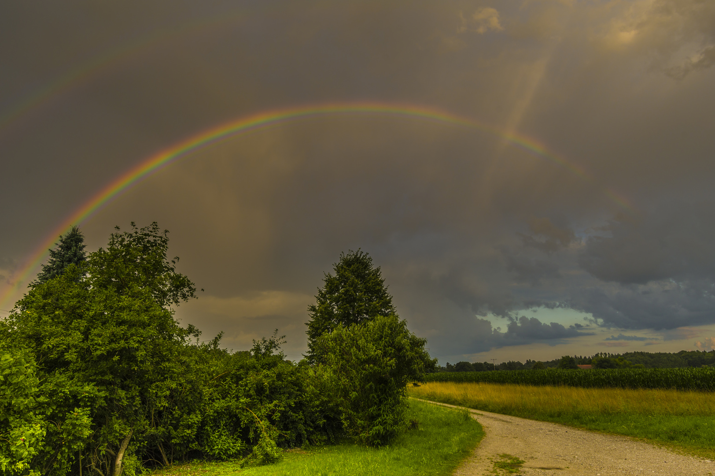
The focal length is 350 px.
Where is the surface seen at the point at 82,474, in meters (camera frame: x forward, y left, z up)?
(9.98, 7.83, -6.73)

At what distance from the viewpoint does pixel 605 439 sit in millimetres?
14570

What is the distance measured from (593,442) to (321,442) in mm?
10939

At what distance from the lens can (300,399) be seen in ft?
49.3

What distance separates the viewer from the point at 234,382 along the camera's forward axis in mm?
14398

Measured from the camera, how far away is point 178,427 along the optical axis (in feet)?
40.2

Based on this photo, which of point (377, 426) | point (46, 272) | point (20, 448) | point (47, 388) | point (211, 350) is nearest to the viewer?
point (20, 448)

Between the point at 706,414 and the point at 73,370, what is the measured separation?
2575 cm

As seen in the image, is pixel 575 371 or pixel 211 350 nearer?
pixel 211 350

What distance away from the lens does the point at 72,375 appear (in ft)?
30.0

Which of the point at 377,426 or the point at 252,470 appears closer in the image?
the point at 252,470

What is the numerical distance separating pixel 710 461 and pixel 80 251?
49.0 meters

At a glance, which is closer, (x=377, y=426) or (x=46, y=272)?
(x=377, y=426)

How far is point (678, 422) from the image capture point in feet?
50.3

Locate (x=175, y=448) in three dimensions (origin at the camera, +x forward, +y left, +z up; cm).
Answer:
(1283, 666, -767)

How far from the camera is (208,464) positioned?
12344mm

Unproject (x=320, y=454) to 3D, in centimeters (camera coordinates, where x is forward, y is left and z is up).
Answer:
(1313, 138, -808)

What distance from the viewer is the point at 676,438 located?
1365 centimetres

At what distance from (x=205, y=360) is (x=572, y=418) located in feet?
65.9

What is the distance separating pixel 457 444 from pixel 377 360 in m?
4.33

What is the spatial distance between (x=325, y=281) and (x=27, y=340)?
2883 centimetres

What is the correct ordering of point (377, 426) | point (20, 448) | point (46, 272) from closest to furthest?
point (20, 448) < point (377, 426) < point (46, 272)

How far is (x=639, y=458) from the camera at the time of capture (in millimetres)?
10992
